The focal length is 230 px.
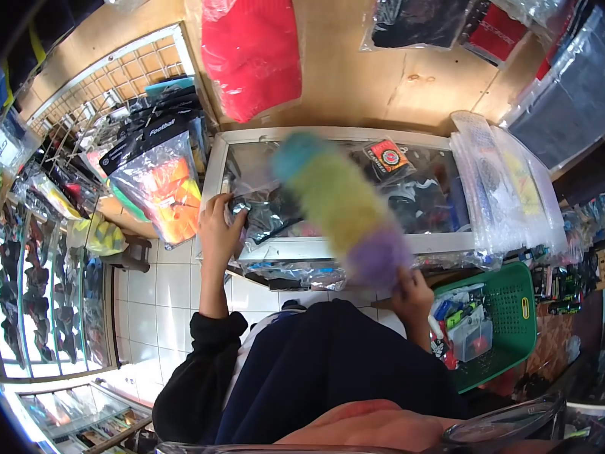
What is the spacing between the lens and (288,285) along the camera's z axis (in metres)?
1.05

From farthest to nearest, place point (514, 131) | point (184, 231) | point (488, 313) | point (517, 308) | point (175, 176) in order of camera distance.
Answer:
point (488, 313), point (517, 308), point (184, 231), point (175, 176), point (514, 131)

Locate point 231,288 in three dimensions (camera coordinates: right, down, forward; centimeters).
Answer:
(-45.4, 38.8, 140.0)

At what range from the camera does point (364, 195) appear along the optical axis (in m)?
0.35

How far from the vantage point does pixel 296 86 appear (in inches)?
9.35

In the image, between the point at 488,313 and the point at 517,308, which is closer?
the point at 517,308

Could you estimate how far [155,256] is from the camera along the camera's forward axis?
4.821 ft

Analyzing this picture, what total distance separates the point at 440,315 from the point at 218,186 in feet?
3.06

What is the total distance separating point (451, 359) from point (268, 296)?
109.2 centimetres

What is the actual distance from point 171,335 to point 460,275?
173.2 cm

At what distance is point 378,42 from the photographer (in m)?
0.20

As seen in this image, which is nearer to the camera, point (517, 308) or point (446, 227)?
point (446, 227)

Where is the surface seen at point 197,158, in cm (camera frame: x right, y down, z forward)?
(-22.2, -14.3, 43.7)

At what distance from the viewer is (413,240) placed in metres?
0.40

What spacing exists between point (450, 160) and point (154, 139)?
0.70m

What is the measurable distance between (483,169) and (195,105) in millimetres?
622

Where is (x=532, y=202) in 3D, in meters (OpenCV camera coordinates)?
(0.602, -0.067, 0.381)

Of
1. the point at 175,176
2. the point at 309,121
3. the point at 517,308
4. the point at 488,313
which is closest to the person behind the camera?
the point at 175,176

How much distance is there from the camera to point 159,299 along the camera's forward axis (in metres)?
1.37

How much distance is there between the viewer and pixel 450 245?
426mm

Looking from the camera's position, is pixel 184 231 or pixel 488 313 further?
pixel 488 313

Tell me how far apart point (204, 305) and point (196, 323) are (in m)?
0.04

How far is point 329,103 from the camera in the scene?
502 mm
